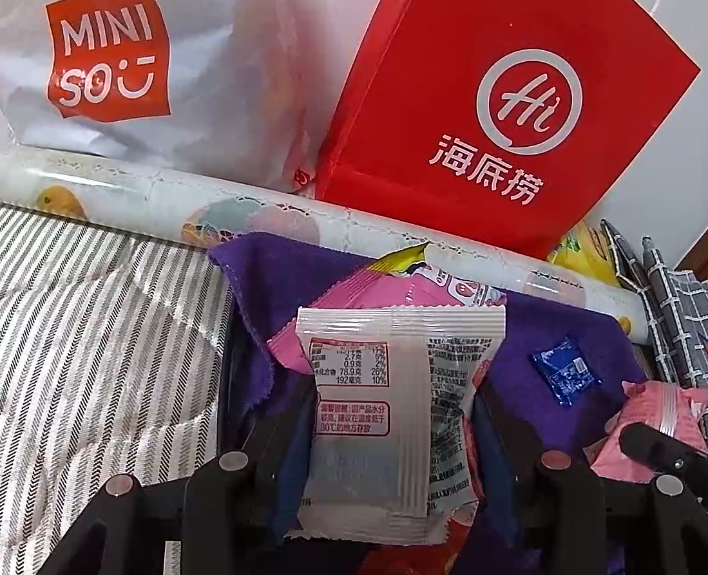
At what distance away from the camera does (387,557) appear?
0.111 meters

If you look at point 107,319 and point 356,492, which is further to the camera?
point 107,319

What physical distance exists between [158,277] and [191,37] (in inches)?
5.47

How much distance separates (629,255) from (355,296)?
1.318 feet

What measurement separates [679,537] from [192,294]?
0.238 metres

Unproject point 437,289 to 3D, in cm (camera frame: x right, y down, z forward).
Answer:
(4.0, 0.1, 18.8)

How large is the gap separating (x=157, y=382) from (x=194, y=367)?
2.2cm

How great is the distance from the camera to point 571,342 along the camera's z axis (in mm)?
294

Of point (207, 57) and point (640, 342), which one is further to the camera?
point (640, 342)

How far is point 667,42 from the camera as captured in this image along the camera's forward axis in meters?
0.181

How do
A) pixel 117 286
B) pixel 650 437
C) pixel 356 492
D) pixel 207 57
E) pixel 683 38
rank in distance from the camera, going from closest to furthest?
pixel 356 492, pixel 650 437, pixel 207 57, pixel 117 286, pixel 683 38

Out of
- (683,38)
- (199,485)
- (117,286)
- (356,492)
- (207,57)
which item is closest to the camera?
(199,485)

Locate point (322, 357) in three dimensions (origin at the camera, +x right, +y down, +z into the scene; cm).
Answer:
(-0.9, 1.9, 10.7)

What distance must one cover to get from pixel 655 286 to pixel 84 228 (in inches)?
21.07

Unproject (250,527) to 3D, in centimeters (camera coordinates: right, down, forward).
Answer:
(-2.1, 4.5, 6.4)

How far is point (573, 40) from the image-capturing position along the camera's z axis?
0.658 feet

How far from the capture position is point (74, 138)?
197mm

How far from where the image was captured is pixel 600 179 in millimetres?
281

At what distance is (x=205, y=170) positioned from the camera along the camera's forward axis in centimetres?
23.5

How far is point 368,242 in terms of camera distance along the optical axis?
0.246 meters

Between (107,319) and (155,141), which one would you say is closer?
(107,319)

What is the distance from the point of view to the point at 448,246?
27.0cm

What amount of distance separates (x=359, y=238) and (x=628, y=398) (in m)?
0.197
